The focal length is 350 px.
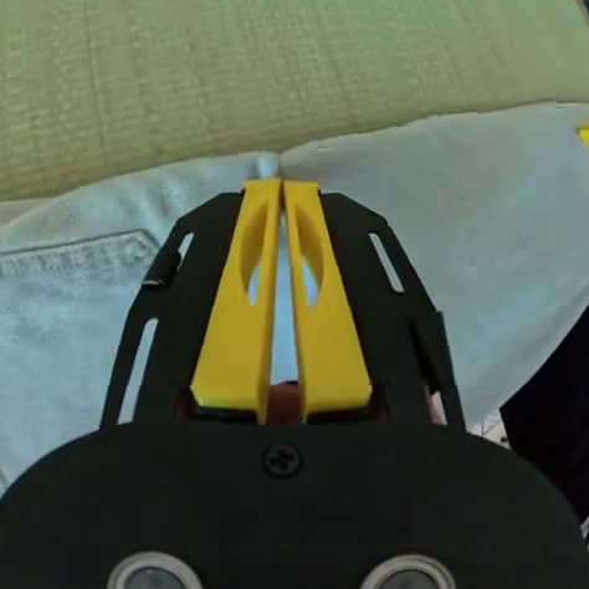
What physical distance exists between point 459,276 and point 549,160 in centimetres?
21.8

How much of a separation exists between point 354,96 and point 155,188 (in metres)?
0.181

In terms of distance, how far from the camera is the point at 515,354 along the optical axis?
1.038ft

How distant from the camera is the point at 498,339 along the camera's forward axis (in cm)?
30.9

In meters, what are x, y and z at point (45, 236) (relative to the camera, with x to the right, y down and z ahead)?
(-0.132, -0.023, 0.156)

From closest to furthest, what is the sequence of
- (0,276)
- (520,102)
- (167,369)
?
(167,369), (0,276), (520,102)

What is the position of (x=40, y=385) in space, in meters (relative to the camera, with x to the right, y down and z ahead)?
(-0.155, 0.067, 0.185)

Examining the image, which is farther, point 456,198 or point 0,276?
point 456,198

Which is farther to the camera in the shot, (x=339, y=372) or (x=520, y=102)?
(x=520, y=102)

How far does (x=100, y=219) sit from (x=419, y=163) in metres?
0.221

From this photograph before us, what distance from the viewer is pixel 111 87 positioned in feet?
0.621

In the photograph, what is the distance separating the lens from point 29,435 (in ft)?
0.610

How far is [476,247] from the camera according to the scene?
0.942ft

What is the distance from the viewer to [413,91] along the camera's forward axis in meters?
0.268

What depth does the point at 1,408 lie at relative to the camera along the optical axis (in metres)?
0.176

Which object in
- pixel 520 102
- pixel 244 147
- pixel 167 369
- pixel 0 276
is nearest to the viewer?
pixel 167 369

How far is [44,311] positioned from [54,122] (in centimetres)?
12.5

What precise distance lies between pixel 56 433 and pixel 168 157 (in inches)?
7.89

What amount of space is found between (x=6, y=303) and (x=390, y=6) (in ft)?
1.310

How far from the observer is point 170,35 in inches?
7.71

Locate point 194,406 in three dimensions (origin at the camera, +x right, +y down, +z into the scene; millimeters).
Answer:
(-20, 24, 71)

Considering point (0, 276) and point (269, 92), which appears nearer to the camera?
point (0, 276)

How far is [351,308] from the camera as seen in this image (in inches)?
3.32
